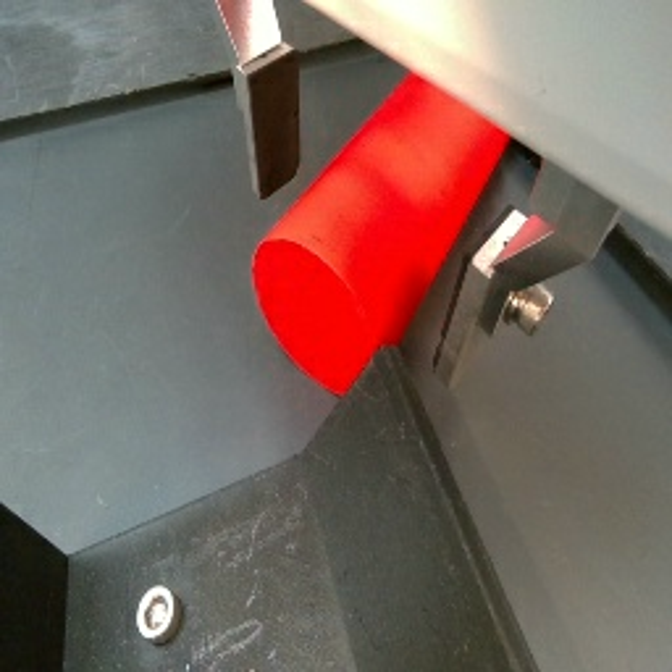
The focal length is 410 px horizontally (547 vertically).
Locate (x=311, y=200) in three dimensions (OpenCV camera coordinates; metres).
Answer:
(-0.005, -0.032, 0.126)

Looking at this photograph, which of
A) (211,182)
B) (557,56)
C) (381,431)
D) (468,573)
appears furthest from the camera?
(211,182)

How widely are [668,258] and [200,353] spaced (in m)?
0.184

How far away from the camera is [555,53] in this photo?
0.060m

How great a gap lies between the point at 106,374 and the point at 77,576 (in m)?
0.060

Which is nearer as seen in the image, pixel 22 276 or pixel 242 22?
pixel 242 22

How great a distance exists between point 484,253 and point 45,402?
156 mm

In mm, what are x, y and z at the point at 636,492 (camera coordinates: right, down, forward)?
(97, 36, 128)

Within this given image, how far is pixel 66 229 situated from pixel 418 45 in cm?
19.0

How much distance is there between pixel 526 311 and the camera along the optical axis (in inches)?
4.09

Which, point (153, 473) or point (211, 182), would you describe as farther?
point (211, 182)

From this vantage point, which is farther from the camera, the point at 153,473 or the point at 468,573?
the point at 153,473

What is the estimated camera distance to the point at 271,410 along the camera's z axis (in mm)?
147

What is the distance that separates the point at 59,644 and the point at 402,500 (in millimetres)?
92

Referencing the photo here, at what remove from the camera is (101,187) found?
0.705 feet

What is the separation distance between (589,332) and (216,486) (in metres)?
0.146

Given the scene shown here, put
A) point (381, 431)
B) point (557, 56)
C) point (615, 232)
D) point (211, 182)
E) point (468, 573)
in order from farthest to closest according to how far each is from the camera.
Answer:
point (211, 182) > point (615, 232) > point (381, 431) > point (468, 573) > point (557, 56)

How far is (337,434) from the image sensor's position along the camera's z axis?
119mm

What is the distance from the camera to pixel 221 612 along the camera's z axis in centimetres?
10.9

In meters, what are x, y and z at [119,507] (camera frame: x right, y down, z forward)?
(-0.067, 0.041, 0.131)

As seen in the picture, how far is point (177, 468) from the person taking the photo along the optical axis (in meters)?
0.137

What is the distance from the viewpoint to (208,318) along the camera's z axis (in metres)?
0.169

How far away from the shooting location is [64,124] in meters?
0.246
